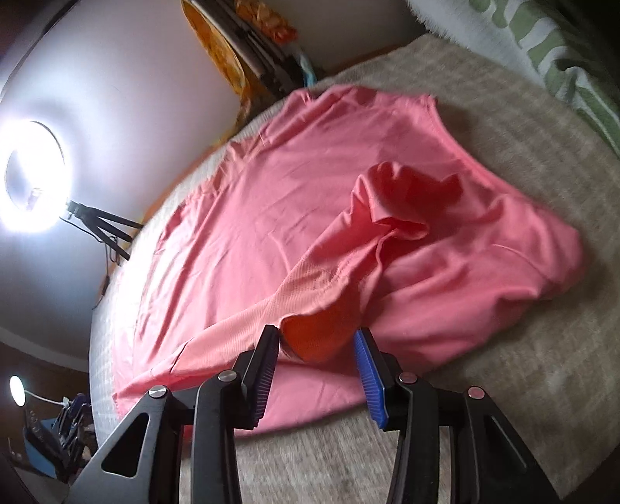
How much depth separates the point at 337,392 from the shirt at 271,186? Answer: The extra depth of the shirt at 271,186 over the point at 337,392 is 10cm.
How far away from the viewer does the point at 281,79 sit? Answer: Along the camera's viewing axis, the point at 281,79 is 30cm out.
What's the length of the vector from the point at 255,380 to the shirt at 271,186? Answer: distance from the point at 255,380 to the shirt at 271,186 is roughly 20cm
what depth is the point at 230,182 at Answer: Relative to the camera, the point at 230,182 sits at a depth of 28cm.
